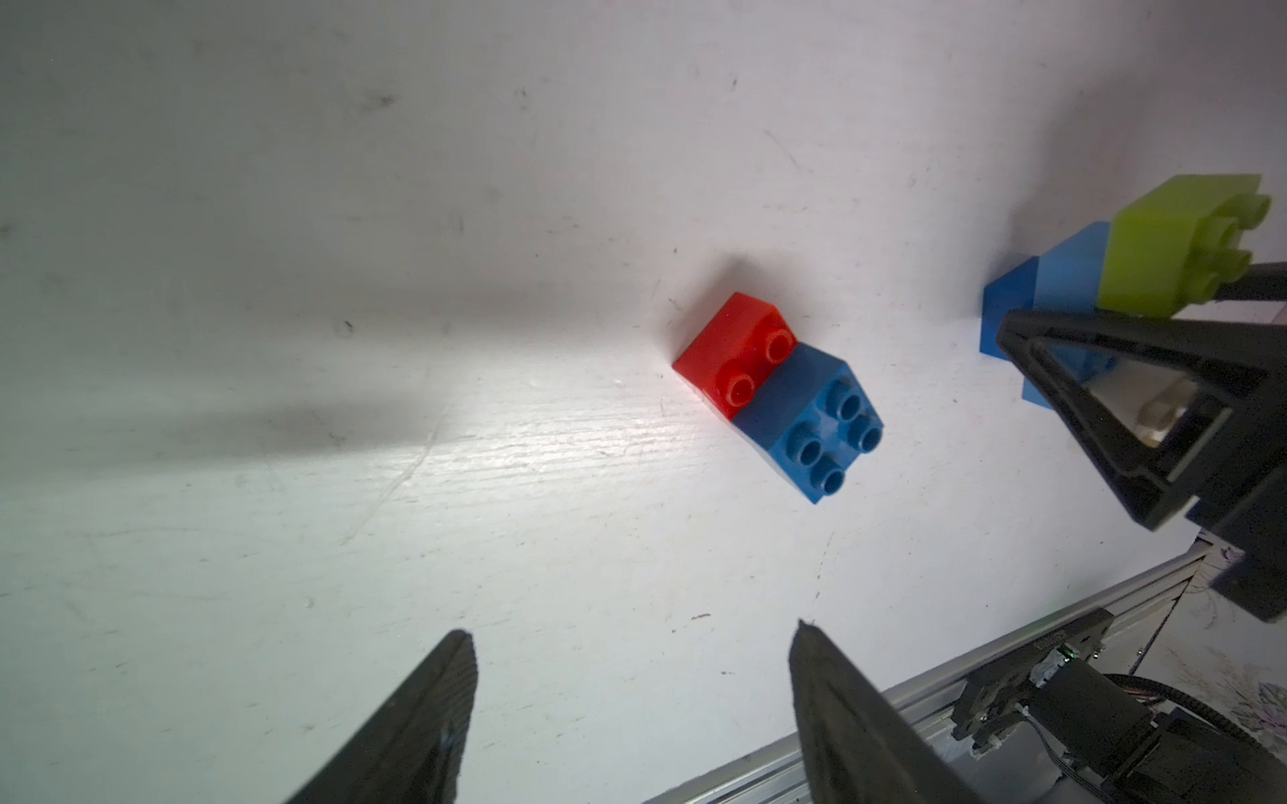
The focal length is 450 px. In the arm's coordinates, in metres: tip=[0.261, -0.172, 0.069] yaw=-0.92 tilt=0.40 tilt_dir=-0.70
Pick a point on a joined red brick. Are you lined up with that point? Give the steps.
Joined red brick: at (732, 351)
Going straight down, the gripper lands at: (569, 495)
Error right in the image ≈ 0.045 m
Error up in the image ≈ 0.046 m
Image right, in the arm's axes = (cos(yaw), sin(yaw)) = (cos(-0.92), sin(-0.92)) = (0.606, -0.796)
Image up, in the arm's axes = (-sin(yaw), cos(yaw)) = (0.796, 0.606)
Move = error right × image right + error up × image up = 0.045 × (0.606, -0.796) + 0.046 × (0.796, 0.606) = (0.064, -0.008) m
Target = tip + move = (0.261, -0.172) + (0.064, -0.008) = (0.325, -0.180) m
Length of the move = √(0.064² + (-0.008)²) = 0.064 m
Lined up (within 0.02 m)? 0.064 ≥ 0.02, so no
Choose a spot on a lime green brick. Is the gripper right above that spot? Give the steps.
Lime green brick: at (1170, 250)
Going straight down, the gripper lands at: (569, 495)
Error right in the image ≈ 0.179 m
Error up in the image ≈ 0.070 m
Image right, in the arm's axes = (cos(yaw), sin(yaw)) = (cos(-0.92), sin(-0.92)) = (0.606, -0.796)
Image up, in the arm's axes = (-sin(yaw), cos(yaw)) = (0.796, 0.606)
Move = error right × image right + error up × image up = 0.179 × (0.606, -0.796) + 0.070 × (0.796, 0.606) = (0.164, -0.100) m
Target = tip + move = (0.261, -0.172) + (0.164, -0.100) = (0.425, -0.272) m
Length of the move = √(0.164² + (-0.100)²) = 0.192 m
Lined up (within 0.02 m)? 0.192 ≥ 0.02, so no
